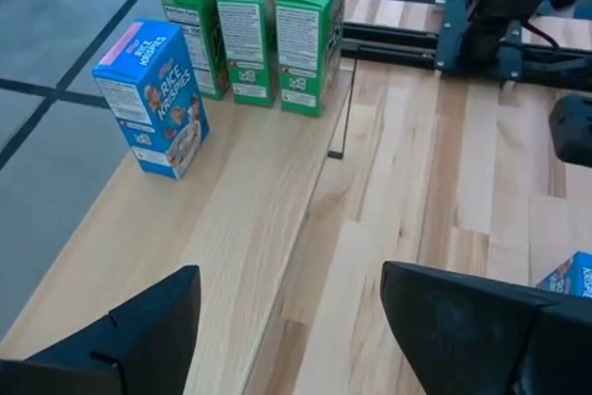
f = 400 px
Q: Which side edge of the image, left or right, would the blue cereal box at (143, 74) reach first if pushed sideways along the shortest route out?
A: left
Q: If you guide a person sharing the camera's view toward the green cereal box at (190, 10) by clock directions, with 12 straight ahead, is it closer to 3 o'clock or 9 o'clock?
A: 9 o'clock
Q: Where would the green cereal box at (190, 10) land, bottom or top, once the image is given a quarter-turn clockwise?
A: top
